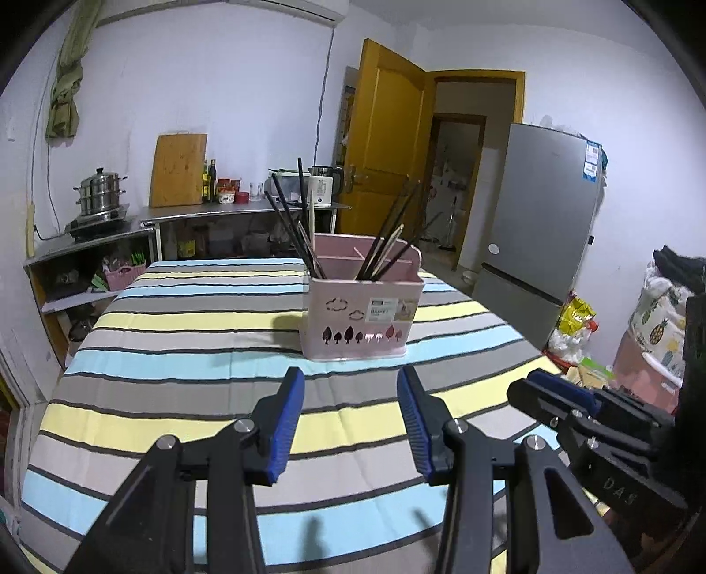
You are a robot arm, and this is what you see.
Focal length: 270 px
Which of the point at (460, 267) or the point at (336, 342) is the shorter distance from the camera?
The point at (336, 342).
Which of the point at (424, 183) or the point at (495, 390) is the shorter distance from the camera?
The point at (495, 390).
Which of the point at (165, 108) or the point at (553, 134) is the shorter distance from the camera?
The point at (553, 134).
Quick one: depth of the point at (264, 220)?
163.2 cm.
